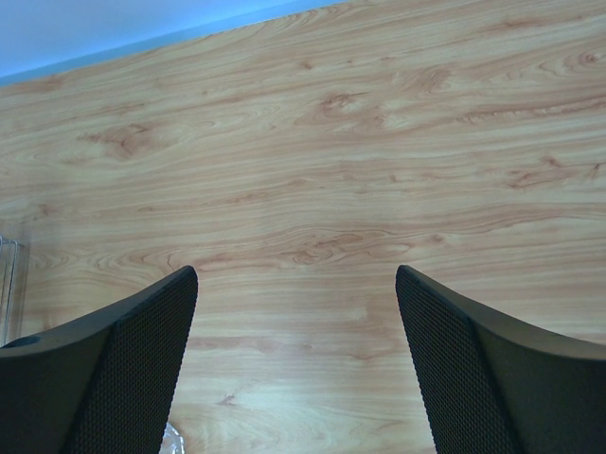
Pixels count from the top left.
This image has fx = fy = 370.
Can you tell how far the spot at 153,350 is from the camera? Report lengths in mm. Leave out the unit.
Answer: 106
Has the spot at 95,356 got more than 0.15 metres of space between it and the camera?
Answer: No
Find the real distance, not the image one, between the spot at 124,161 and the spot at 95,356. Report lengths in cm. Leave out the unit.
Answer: 51.2
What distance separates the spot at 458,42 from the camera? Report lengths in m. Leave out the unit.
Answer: 0.433
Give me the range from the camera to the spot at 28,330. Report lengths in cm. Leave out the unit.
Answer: 50.5
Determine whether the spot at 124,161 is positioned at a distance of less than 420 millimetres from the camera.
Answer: No
